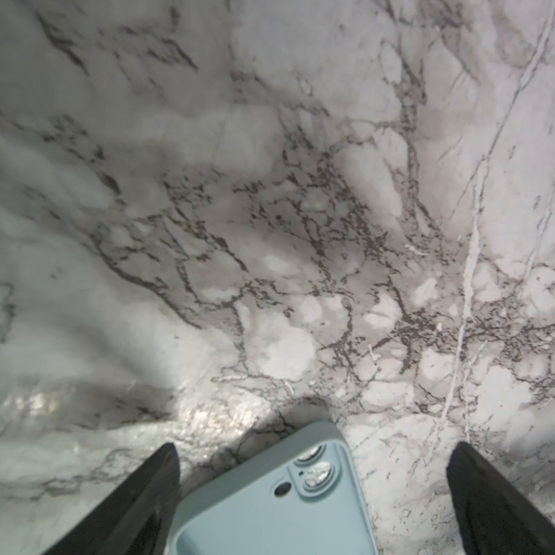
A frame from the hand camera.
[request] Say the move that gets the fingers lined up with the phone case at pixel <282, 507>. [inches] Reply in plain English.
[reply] 0 inches left and 2 inches down should do it.
